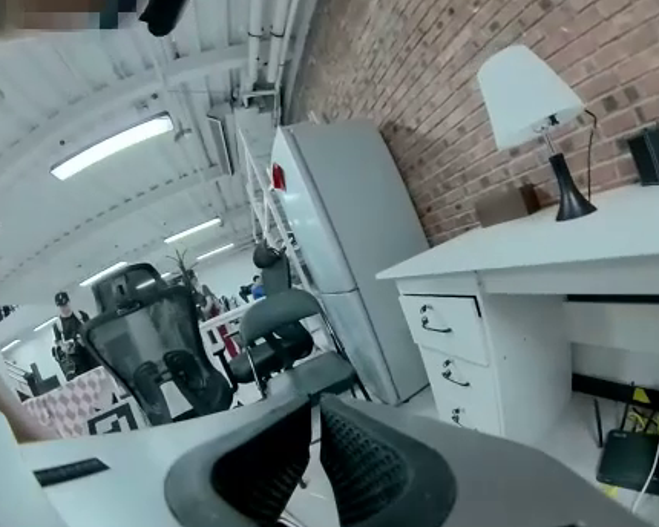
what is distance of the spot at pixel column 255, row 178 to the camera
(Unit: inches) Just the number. 81.6
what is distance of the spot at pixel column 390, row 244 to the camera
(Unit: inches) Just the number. 43.8
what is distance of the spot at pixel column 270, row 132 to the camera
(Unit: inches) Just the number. 101.0
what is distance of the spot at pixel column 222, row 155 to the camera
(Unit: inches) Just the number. 105.3
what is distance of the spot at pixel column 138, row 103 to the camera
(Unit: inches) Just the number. 60.4
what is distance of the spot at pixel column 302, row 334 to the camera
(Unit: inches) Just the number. 55.3
